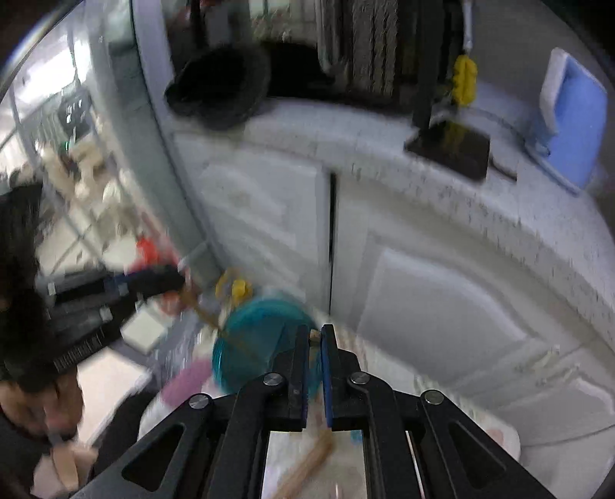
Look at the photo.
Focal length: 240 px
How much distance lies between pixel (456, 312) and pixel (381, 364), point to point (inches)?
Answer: 5.4 inches
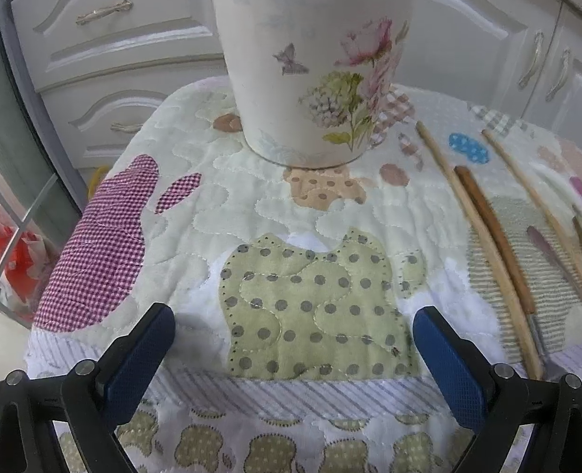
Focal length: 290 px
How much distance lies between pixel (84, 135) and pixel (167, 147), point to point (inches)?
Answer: 17.0 inches
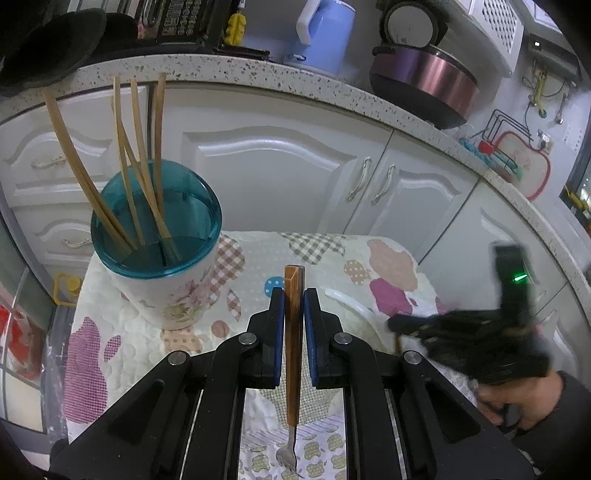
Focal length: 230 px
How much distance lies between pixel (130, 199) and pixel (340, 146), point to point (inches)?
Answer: 13.9 inches
